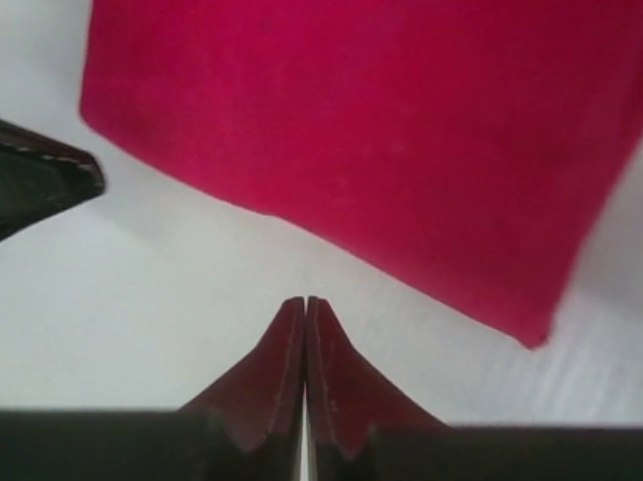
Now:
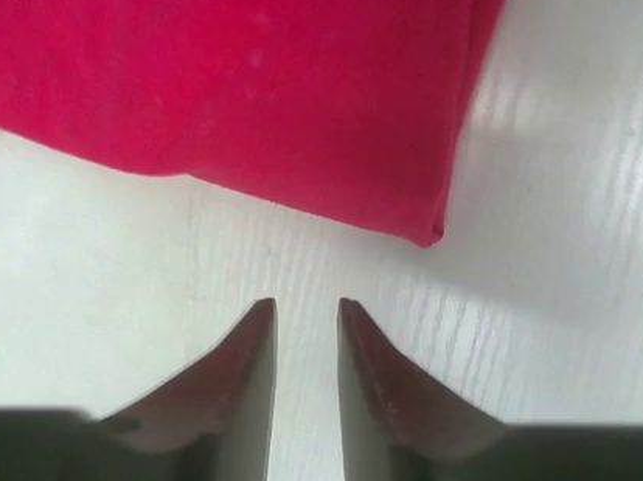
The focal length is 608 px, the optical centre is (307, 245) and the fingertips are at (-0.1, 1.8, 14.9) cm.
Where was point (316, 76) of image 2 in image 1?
[450, 172]
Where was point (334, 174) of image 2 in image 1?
[455, 265]
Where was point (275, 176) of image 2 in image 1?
[400, 255]
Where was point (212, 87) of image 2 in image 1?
[351, 163]
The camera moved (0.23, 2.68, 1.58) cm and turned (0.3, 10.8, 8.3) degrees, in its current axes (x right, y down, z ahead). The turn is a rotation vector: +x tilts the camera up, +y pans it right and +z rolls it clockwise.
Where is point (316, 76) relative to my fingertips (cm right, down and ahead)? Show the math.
In image 1: (450, 172)
Lens distortion: small
Without the rotation = (450, 172) rotated by (-0.3, -10.8, -8.3) degrees = (322, 166)
Parallax in y = 166 - 76 = 90 px
Pixels from centre = 166 - 245 = -79 px
Depth = (focal length * move down - pixels from centre * move ahead) / parallax = (608 * 2.68 - (-79) * 1.58) / 90 = (1629.44 - (-124.82)) / 90 = 1754.26 / 90 = 19.5 cm
Right of the camera = (x - centre x) * depth / focal length = (316 - 307) * 19.5 / 608 = 0.3 cm
Down from the camera = (y - centre y) * depth / focal length = (76 - 245) * 19.5 / 608 = -5.4 cm
From the fingertips = (right, down, depth) - fingertips = (0.3, -5.4, 19.5) - (-0.1, 1.8, 14.9) = (0.4, -7.2, 4.6) cm
Between the fingers? no
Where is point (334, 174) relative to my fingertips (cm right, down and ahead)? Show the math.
In image 1: (455, 265)
Lens distortion: small
Without the rotation = (455, 265) rotated by (-0.3, -10.8, -8.3) degrees = (340, 255)
Parallax in y = 255 - 174 = 81 px
Pixels from centre = 255 - 245 = 10 px
Depth = (focal length * move down - pixels from centre * move ahead) / parallax = (608 * 2.68 - 10 * 1.58) / 81 = (1629.44 - 15.8) / 81 = 1613.64 / 81 = 19.9 cm
Right of the camera = (x - centre x) * depth / focal length = (334 - 307) * 19.9 / 608 = 0.9 cm
Down from the camera = (y - centre y) * depth / focal length = (174 - 245) * 19.9 / 608 = -2.3 cm
From the fingertips = (right, down, depth) - fingertips = (0.9, -2.3, 19.9) - (-0.1, 1.8, 14.9) = (1.0, -4.1, 5.0) cm
Between the fingers? no
